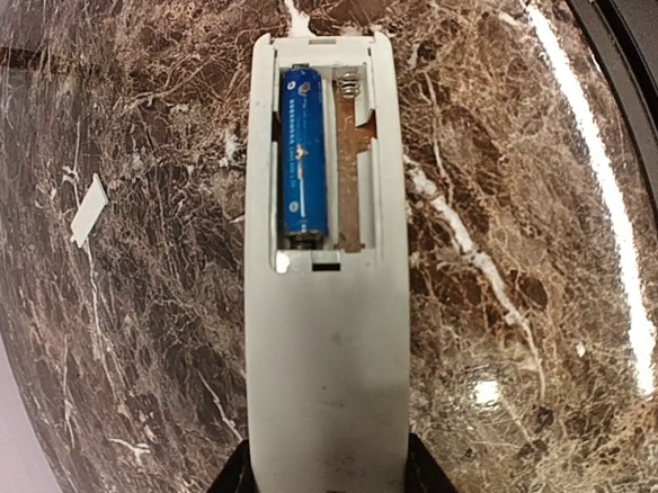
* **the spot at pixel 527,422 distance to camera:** 5.4 inches.
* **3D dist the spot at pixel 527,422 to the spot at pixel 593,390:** 1.2 inches.
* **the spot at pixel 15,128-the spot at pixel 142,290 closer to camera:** The spot at pixel 142,290.
